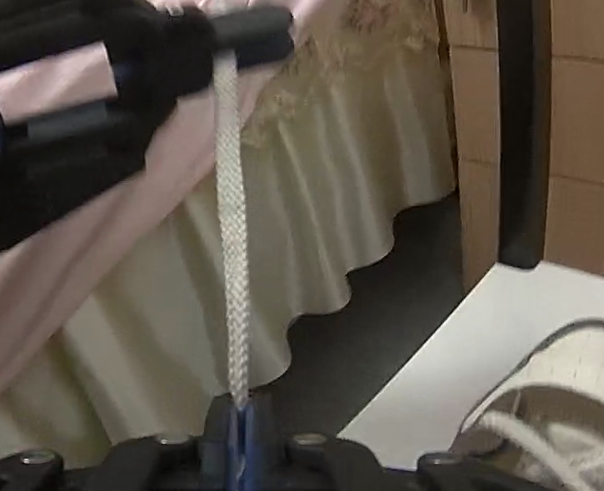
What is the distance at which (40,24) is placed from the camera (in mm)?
169

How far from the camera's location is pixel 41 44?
17.1cm

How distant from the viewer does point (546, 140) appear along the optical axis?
0.357 metres

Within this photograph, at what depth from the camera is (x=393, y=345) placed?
90.1 centimetres

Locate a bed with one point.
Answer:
(254,1)

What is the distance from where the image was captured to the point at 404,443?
279 mm

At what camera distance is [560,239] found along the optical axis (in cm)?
72.6

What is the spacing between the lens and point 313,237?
0.698 metres

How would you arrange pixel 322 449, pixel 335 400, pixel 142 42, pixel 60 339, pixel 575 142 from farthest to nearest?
pixel 335 400
pixel 575 142
pixel 60 339
pixel 142 42
pixel 322 449

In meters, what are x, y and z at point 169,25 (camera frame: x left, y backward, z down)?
(0.041, -0.185, -0.070)

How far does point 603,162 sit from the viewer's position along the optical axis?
0.636m

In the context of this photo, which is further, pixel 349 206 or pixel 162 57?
pixel 349 206

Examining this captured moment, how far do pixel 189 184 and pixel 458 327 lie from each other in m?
0.283

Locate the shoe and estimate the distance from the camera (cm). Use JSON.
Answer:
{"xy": [588, 418], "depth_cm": 19.2}

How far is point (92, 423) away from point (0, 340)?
0.135m

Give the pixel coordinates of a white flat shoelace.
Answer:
(237, 226)

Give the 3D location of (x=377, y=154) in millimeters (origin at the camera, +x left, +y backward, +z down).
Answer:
(-99, -799, -117)

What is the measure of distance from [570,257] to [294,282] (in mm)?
347

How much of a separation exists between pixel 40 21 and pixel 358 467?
15.7cm

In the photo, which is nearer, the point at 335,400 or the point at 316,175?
the point at 316,175
